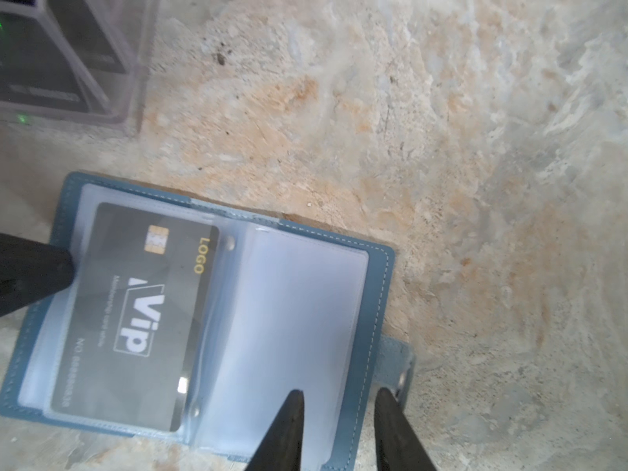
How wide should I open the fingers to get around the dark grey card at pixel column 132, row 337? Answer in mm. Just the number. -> 55
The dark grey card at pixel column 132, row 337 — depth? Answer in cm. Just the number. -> 11.5
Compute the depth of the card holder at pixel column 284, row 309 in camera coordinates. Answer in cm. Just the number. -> 12.2
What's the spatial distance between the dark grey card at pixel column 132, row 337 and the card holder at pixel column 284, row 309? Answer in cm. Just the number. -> 6.6
